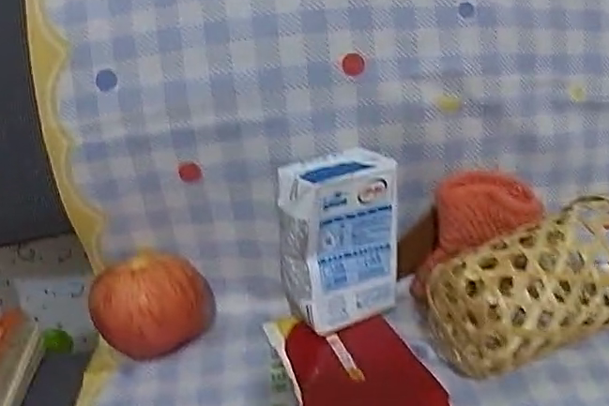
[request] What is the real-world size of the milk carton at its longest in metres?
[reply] 0.116 metres
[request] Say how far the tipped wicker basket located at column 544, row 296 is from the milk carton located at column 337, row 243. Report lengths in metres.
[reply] 0.131 metres
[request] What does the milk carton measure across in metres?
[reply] 0.076 metres
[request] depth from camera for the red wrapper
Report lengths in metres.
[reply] 0.328 metres
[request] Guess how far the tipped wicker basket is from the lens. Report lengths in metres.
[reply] 0.295 metres
